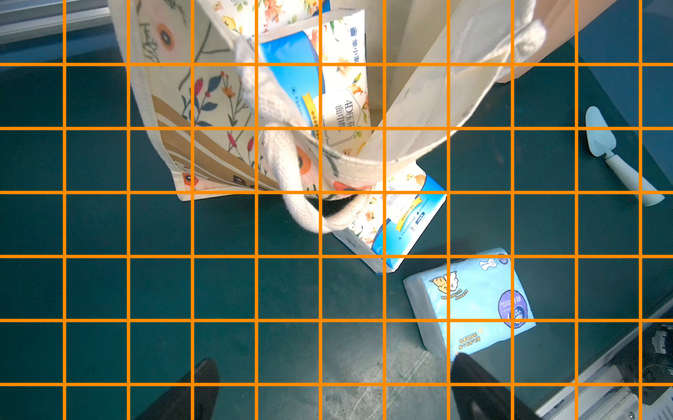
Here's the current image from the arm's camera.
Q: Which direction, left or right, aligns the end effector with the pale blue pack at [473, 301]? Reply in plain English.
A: Hmm, right.
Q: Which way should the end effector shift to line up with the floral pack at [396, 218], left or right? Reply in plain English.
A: Right, as far as I can tell.
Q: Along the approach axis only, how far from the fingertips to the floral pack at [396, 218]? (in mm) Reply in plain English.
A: 193 millimetres from the fingertips.
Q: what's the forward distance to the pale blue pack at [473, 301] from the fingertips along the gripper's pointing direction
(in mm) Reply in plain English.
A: About 154 millimetres, forward only.
